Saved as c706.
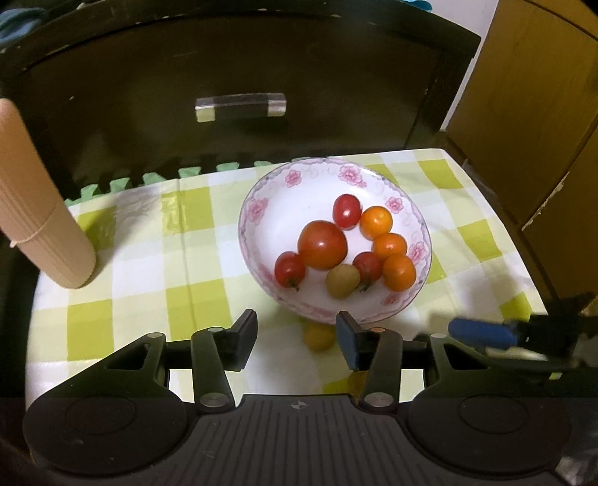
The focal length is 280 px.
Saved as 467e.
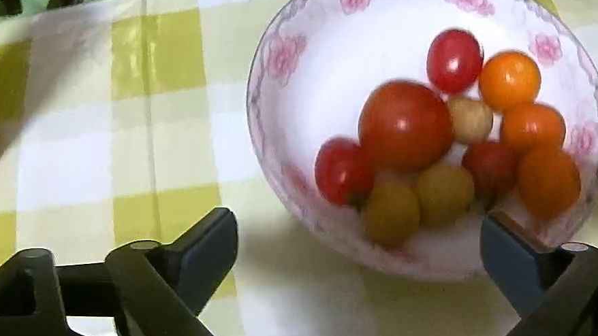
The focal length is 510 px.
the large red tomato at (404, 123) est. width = 4.3 cm
